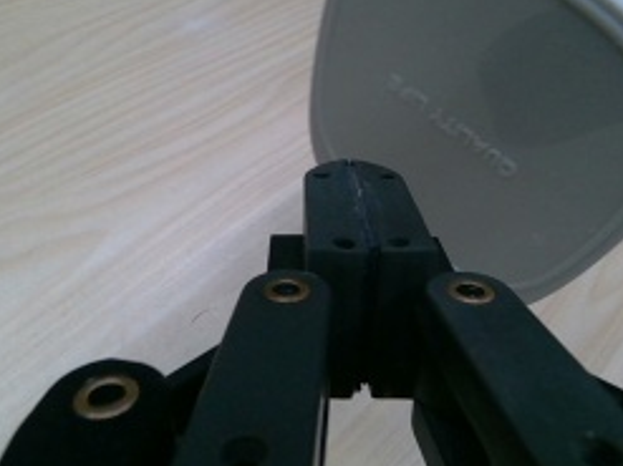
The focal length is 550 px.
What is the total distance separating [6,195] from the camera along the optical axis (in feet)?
0.81

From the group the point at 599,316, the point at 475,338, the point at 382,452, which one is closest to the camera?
the point at 475,338

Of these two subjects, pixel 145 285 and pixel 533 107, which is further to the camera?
pixel 145 285

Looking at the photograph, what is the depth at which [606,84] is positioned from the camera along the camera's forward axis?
3.69 inches

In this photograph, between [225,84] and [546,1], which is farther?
[225,84]

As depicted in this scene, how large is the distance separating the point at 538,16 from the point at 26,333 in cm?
20.7

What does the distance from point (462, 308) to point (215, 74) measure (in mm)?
273

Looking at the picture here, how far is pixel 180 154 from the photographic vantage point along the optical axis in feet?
0.91

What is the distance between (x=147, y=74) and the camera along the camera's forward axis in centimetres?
30.5

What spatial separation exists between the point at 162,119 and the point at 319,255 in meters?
0.23

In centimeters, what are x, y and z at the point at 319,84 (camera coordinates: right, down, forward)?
(0.2, -3.7, 13.3)

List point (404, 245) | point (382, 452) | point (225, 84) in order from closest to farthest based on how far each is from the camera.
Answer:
1. point (404, 245)
2. point (382, 452)
3. point (225, 84)

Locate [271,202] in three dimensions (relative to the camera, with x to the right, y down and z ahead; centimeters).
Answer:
(-2.0, -1.5, 27.0)

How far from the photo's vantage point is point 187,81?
0.31 meters

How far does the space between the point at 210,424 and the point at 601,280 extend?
0.27m

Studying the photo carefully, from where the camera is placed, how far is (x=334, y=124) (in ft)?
0.44

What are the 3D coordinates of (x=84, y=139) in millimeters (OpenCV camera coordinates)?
(-113, -47, 272)

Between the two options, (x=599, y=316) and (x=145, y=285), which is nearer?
(x=145, y=285)

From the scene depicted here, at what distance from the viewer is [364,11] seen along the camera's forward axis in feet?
0.38

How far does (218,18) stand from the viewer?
34.5 centimetres

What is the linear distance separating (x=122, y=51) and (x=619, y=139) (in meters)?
0.28

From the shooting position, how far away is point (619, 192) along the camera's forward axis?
102mm

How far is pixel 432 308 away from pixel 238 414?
32 mm
